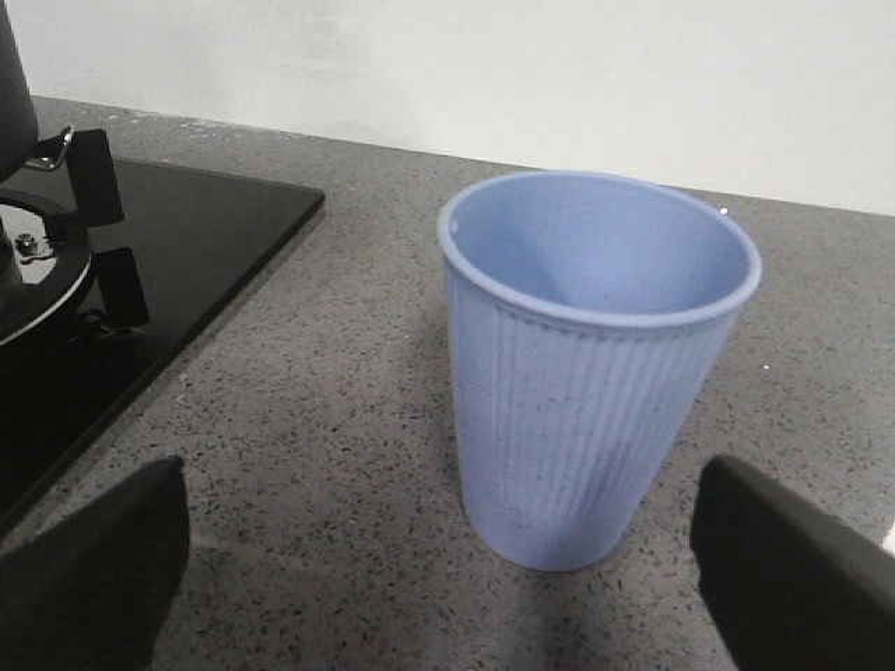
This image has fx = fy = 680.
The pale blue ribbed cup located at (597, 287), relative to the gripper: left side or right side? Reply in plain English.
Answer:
To grasp the pale blue ribbed cup located at (597, 287), the jaws have to slide right.
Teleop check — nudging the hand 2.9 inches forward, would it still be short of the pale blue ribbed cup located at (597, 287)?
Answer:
Yes
